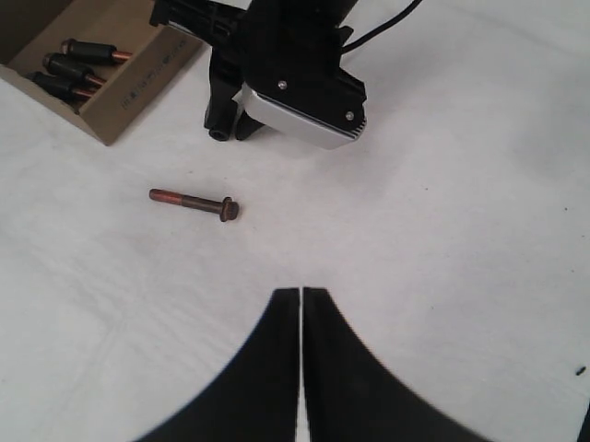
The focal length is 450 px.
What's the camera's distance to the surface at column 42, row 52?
The camera sees the surface at column 42, row 52 at a depth of 440 mm.

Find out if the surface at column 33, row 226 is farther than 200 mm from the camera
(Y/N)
Y

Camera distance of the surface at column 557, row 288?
Measured from the camera, the surface at column 557, row 288 is 345 mm away.

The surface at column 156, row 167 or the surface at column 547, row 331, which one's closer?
Of the two, the surface at column 547, row 331 and the surface at column 156, row 167, the one nearest the camera is the surface at column 547, row 331.

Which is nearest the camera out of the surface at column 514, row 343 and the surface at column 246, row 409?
Checking the surface at column 514, row 343 against the surface at column 246, row 409, the one with less depth is the surface at column 246, row 409.

